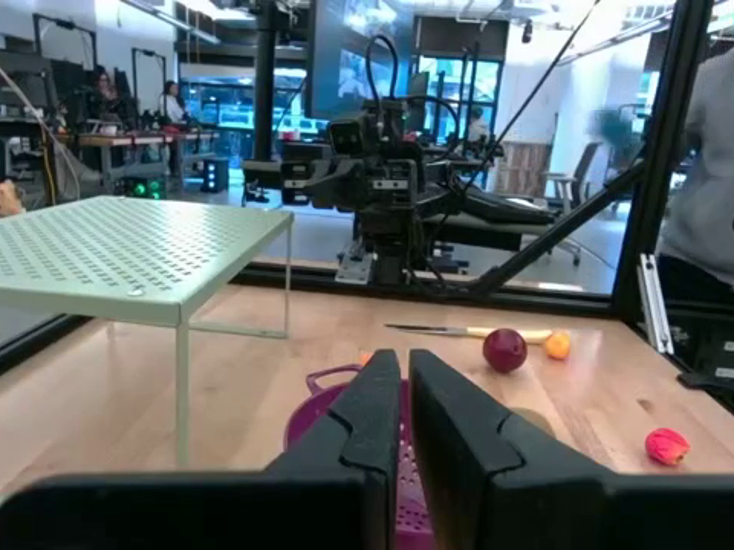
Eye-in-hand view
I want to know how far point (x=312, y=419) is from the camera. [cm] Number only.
32.4
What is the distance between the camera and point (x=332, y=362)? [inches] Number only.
21.6
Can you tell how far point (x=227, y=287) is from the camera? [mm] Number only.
754
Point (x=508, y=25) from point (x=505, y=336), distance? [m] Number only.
4.322
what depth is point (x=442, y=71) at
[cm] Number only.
418.0
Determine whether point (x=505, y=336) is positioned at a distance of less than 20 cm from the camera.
no
